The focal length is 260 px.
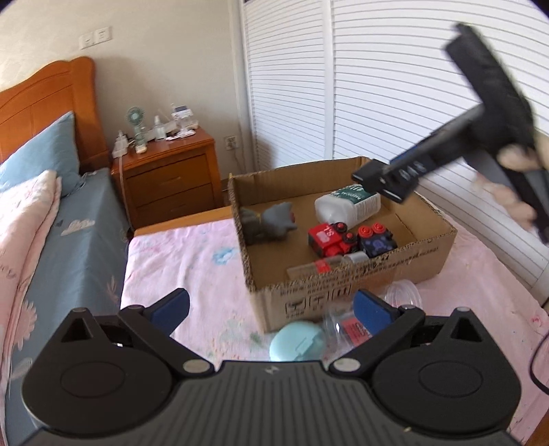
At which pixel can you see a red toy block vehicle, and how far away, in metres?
[329,240], 0.309 metres

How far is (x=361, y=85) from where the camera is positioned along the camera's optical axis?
0.61 meters

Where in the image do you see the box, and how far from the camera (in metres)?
[343, 292], 0.244 metres

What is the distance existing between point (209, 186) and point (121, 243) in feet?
1.65

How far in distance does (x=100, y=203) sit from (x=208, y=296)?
2.299 ft

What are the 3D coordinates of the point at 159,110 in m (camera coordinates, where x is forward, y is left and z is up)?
(1.188, 0.613, 0.650)

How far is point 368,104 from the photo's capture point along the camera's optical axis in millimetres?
616

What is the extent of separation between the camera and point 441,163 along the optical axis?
13.8 centimetres

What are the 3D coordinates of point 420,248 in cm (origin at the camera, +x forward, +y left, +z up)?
(24.1, -15.8, -2.0)

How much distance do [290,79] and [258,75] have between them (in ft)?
1.09

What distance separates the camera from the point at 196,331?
0.27 meters

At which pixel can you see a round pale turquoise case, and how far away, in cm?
[297, 343], 22.7 cm

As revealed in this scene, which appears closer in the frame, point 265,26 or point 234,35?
point 265,26

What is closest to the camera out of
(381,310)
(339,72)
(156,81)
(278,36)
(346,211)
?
(381,310)

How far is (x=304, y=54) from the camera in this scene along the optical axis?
0.78 meters

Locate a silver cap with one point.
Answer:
(357, 258)

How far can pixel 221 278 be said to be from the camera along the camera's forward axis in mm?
331

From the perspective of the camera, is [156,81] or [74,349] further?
[156,81]

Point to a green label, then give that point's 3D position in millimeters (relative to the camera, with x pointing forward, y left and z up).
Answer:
(347, 204), at (332, -100, 34)

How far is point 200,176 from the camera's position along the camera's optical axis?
3.690 feet

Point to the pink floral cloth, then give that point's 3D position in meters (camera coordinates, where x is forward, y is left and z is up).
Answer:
(178, 261), at (0.360, 0.139, -0.046)

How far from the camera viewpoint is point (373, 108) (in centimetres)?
60.9

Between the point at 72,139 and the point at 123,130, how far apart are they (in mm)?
332
